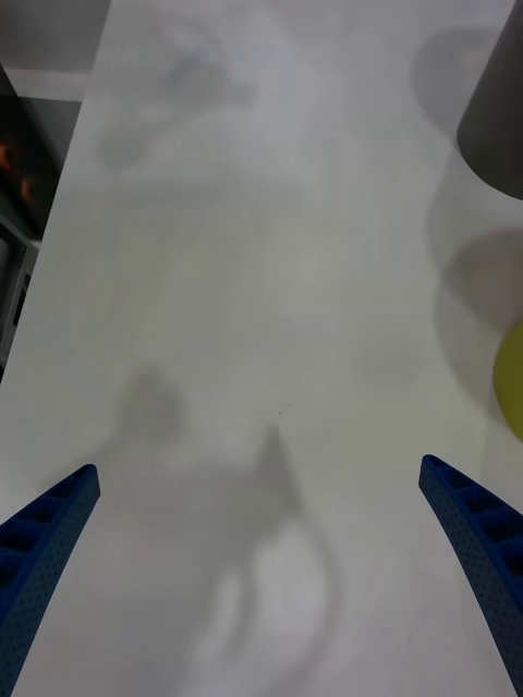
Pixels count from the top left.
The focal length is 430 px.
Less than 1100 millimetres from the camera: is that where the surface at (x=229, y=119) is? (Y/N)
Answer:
Y
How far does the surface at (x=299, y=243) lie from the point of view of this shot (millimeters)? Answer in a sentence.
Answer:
Along the camera's viewing axis, the surface at (x=299, y=243) is 417 millimetres out.
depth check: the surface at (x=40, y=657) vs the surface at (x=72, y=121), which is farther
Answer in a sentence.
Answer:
Out of the surface at (x=40, y=657) and the surface at (x=72, y=121), the one further from the camera is the surface at (x=72, y=121).
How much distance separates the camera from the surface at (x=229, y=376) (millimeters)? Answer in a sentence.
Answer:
The range from the camera to the surface at (x=229, y=376) is 364 millimetres.
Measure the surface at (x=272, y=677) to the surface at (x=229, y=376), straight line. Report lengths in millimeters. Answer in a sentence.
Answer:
A string stretched from the surface at (x=272, y=677) to the surface at (x=229, y=376) would measure 219 millimetres.
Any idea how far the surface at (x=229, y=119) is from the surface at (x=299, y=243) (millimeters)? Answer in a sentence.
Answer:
In the real scene, the surface at (x=229, y=119) and the surface at (x=299, y=243) are separated by 175 millimetres, point to point.
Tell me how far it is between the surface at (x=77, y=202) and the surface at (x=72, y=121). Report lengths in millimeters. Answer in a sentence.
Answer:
The 3D distance between the surface at (x=77, y=202) and the surface at (x=72, y=121) comes to 891 millimetres.
